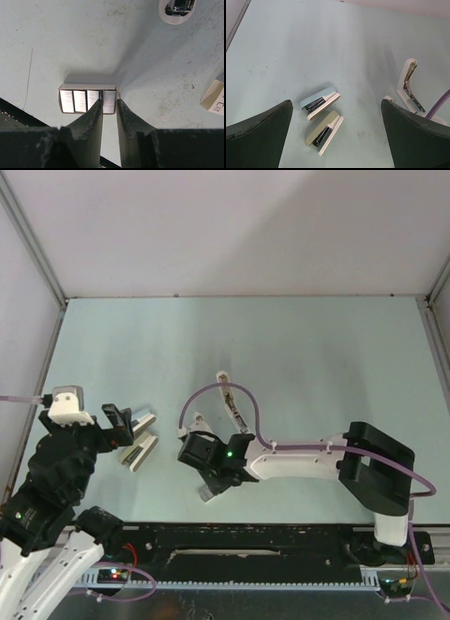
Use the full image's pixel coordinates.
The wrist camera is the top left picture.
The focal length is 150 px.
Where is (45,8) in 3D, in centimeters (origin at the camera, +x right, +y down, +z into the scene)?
(-5.7, -6.5, 12.7)

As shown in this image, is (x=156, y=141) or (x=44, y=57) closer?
(x=156, y=141)

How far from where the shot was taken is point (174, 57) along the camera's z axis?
14.4 cm

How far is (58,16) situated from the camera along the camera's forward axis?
0.129 meters

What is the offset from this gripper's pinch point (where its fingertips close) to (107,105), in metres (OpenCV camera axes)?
(-0.002, 0.004, 0.002)

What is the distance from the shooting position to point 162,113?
0.172 metres

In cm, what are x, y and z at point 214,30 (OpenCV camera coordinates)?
(9.1, -4.7, 13.4)

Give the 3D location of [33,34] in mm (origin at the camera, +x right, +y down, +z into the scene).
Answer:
(-72, -46, 136)

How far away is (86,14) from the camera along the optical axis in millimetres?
129

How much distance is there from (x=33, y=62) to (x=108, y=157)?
15.3 cm

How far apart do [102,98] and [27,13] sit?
0.331 feet

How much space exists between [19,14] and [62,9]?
0.039 meters

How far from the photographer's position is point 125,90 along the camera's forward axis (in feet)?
0.525

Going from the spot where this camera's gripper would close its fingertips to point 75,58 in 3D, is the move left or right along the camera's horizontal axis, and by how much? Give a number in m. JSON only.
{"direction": "left", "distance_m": 0.032}

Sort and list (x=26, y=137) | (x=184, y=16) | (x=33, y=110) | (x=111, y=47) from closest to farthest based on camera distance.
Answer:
(x=26, y=137) < (x=184, y=16) < (x=111, y=47) < (x=33, y=110)

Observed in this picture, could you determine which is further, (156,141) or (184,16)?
(184,16)

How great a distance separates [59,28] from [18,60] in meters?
0.054

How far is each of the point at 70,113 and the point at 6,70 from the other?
81 millimetres

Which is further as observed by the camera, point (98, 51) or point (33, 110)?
point (33, 110)

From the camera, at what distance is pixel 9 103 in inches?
6.71

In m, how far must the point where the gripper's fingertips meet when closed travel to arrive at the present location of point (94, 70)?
0.035

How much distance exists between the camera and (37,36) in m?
0.137

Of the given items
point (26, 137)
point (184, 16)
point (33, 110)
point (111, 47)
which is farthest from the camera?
point (33, 110)

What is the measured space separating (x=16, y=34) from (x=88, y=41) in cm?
6.7

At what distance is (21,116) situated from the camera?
177 millimetres

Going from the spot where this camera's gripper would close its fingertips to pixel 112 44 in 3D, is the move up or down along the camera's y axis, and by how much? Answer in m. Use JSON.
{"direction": "up", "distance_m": 0.055}

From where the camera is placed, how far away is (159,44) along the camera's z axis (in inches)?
5.49
